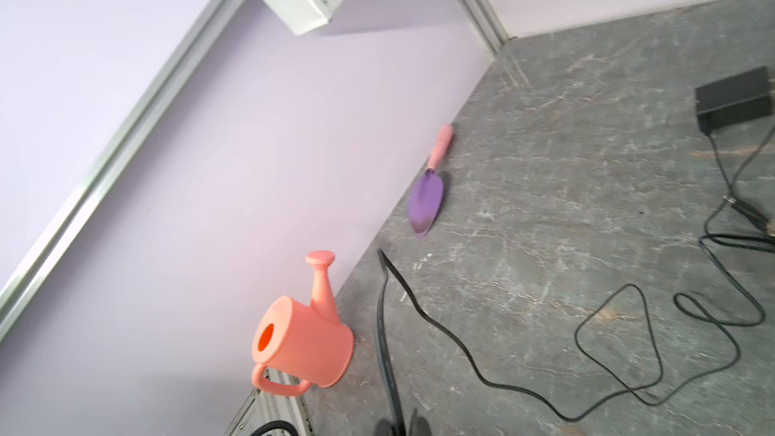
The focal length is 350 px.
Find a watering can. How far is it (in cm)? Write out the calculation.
Pixel: (305, 341)
Edges: (259, 324), (341, 322)
Size in pixels = √((341 − 259)² + (324 − 322)²) = 82 px
Real size ≈ 12.2 cm
Distance from the camera = focal length × real size ÷ size in pixels = 350 × 12.2 ÷ 82 = 52.1 cm
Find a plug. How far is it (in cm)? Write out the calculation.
Pixel: (732, 100)
Edges: (738, 74), (751, 119)
Size in pixels = √((751 − 738)² + (119 − 74)²) = 47 px
Real size ≈ 4.0 cm
Distance from the camera = focal length × real size ÷ size in pixels = 350 × 4.0 ÷ 47 = 29.8 cm
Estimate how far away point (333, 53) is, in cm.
57.8
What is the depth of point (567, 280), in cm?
35.7
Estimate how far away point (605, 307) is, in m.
0.320
